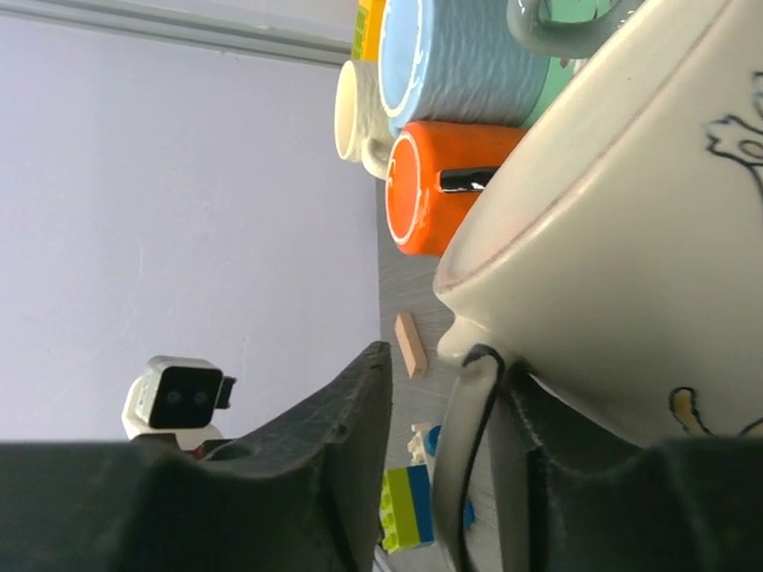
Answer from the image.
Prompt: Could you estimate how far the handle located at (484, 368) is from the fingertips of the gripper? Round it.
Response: roughly 0.04 m

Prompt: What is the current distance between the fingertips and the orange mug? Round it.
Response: 0.18 m.

